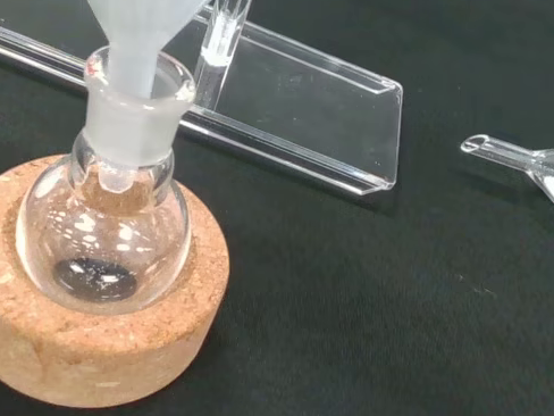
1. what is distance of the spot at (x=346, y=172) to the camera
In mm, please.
313
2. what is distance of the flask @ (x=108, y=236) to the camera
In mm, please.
189
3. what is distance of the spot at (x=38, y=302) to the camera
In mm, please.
183
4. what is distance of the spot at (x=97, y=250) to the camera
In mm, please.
188
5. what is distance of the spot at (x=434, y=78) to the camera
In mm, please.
423
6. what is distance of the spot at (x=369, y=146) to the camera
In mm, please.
331
